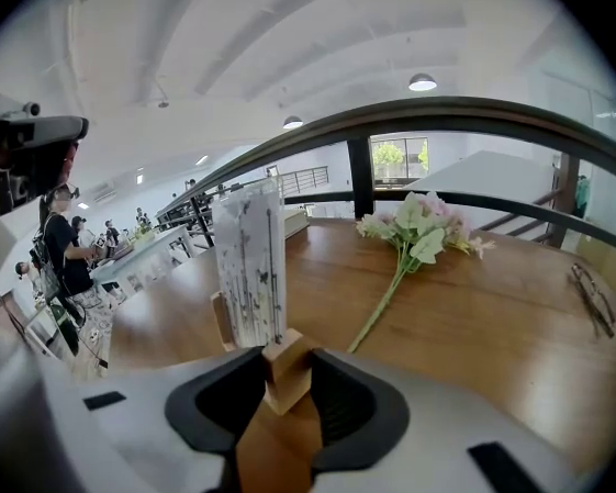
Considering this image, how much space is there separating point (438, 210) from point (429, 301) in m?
0.15

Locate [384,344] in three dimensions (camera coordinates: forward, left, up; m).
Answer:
(0.125, -0.069, -0.083)

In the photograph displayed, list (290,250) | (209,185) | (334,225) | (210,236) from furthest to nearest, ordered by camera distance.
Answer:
(210,236)
(209,185)
(334,225)
(290,250)

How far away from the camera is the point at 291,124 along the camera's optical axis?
3735 mm

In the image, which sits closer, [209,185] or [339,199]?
[339,199]

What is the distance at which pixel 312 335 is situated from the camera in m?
0.15

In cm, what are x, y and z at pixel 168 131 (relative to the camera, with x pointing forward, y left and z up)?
(283.5, 323.7, 290.6)

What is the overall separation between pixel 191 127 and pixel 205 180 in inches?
163.27

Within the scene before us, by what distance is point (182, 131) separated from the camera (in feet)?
10.14

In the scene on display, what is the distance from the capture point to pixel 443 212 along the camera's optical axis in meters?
0.23

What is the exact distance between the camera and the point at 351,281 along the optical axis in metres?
0.21

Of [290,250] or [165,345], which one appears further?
[290,250]

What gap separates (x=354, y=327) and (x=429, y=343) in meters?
0.07

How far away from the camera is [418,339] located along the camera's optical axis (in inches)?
4.71

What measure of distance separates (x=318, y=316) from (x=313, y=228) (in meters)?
0.29

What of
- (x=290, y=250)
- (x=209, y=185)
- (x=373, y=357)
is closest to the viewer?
(x=373, y=357)

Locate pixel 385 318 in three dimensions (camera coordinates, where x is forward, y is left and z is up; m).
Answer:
(0.149, -0.079, -0.070)

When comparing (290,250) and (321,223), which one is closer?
(290,250)

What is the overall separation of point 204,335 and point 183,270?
29.7cm

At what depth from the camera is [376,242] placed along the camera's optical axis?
305mm

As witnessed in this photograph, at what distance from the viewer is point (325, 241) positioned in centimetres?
35.2

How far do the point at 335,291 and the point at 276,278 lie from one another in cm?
14.1

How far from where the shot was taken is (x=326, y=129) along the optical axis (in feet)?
1.42
